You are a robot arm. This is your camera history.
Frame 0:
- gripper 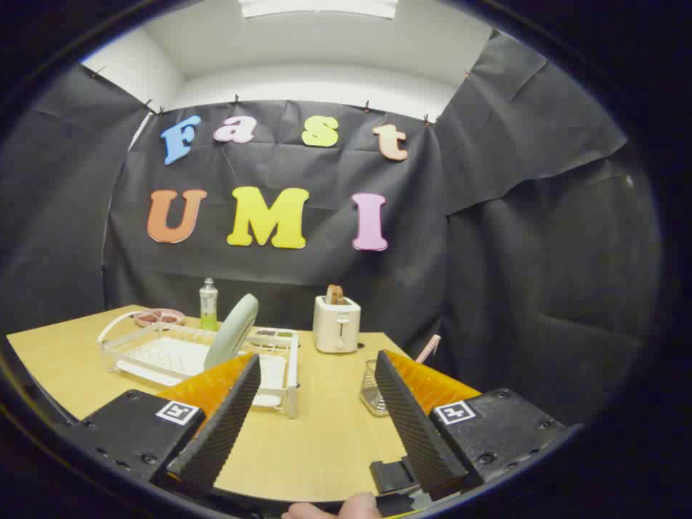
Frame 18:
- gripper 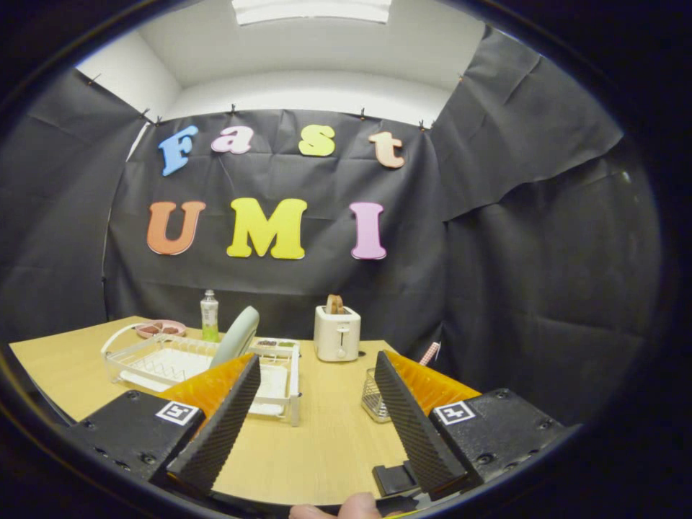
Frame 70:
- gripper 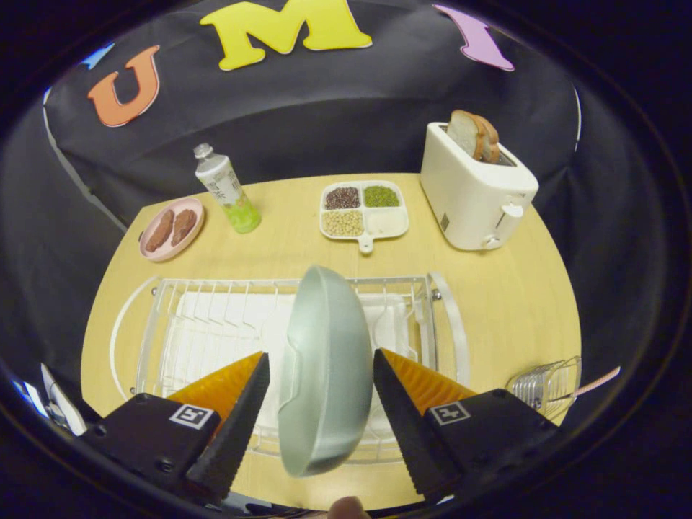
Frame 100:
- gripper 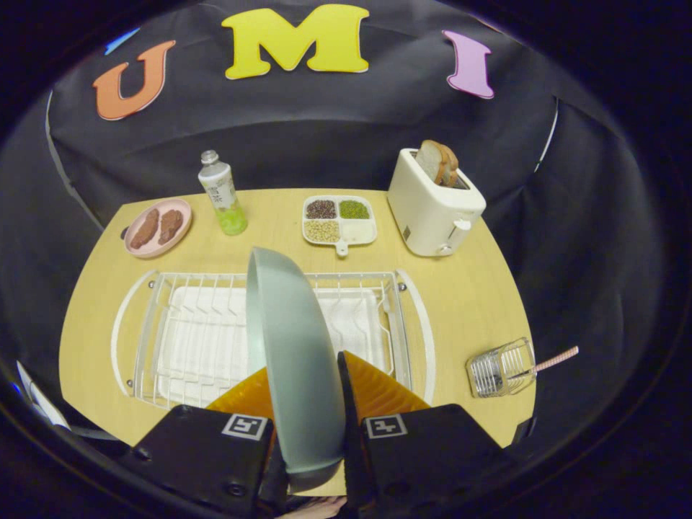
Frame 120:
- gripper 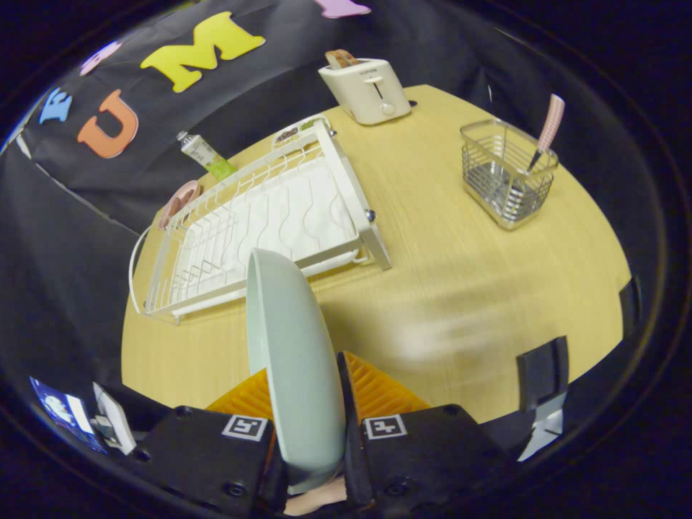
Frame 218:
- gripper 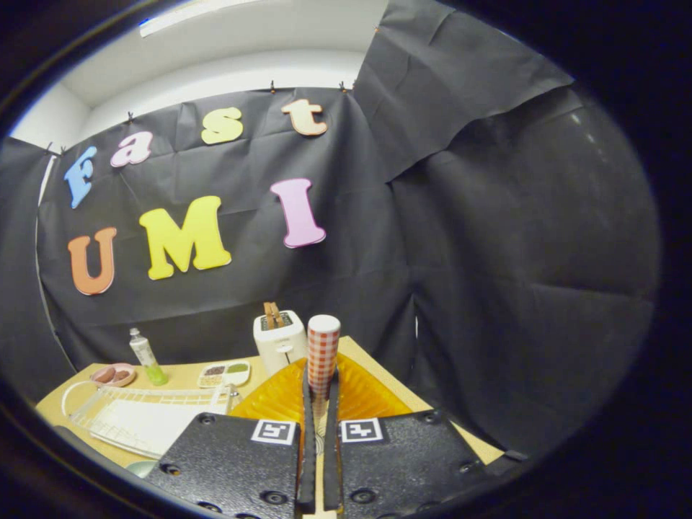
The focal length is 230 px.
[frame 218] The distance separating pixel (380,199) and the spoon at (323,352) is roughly 0.926 m.
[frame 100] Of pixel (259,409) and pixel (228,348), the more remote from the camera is pixel (228,348).
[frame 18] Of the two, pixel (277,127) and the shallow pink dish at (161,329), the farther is pixel (277,127).
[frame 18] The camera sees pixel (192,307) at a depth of 0.839 m.
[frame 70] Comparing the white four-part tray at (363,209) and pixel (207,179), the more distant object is the white four-part tray at (363,209).
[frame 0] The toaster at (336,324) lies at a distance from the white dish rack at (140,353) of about 0.551 m.
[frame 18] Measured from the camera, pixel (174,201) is 0.857 m away.
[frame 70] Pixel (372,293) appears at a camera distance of 0.339 m.
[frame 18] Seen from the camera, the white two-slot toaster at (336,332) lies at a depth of 0.642 m.
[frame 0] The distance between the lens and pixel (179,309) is 0.813 m.
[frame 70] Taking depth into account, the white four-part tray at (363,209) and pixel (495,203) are 0.256 m apart.
